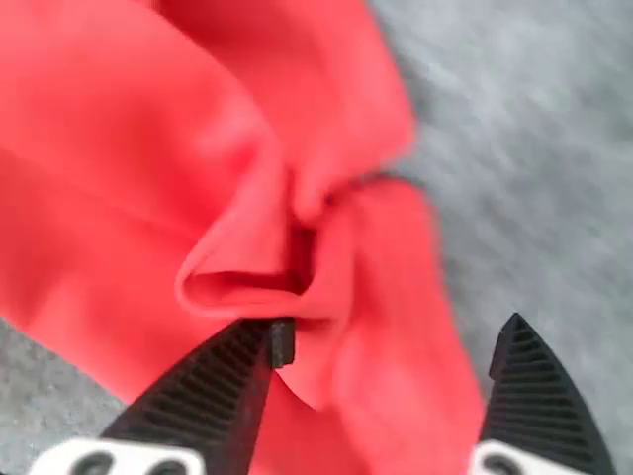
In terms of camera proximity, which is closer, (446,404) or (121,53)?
(121,53)

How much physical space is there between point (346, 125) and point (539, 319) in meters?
0.097

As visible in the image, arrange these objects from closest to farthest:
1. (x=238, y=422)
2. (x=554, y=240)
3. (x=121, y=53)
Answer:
(x=238, y=422) → (x=121, y=53) → (x=554, y=240)

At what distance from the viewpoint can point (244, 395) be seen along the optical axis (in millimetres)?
93

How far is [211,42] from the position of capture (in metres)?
0.114

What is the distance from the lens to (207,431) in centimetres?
8.2

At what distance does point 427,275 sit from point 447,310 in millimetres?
17

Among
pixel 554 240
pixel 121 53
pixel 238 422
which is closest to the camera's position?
pixel 238 422

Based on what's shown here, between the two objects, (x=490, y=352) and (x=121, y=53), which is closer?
(x=121, y=53)

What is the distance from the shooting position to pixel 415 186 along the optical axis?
0.439 ft

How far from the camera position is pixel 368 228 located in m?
0.129

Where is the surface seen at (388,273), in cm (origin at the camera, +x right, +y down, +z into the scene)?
(1.8, 1.1, 13.3)

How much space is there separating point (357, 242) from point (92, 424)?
0.453 ft

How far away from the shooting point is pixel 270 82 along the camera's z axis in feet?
0.387

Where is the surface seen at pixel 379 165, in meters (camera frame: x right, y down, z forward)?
(0.015, -0.020, 0.126)

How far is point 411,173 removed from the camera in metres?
0.132

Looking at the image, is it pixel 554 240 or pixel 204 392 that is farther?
pixel 554 240

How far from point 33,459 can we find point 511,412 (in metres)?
0.202

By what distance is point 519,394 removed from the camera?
0.093 m

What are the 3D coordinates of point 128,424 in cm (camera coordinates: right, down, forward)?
(-3.5, 3.3, 8.0)

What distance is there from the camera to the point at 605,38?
0.386ft

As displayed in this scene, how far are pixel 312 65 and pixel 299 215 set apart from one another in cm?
4.1

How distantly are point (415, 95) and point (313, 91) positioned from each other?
29 millimetres
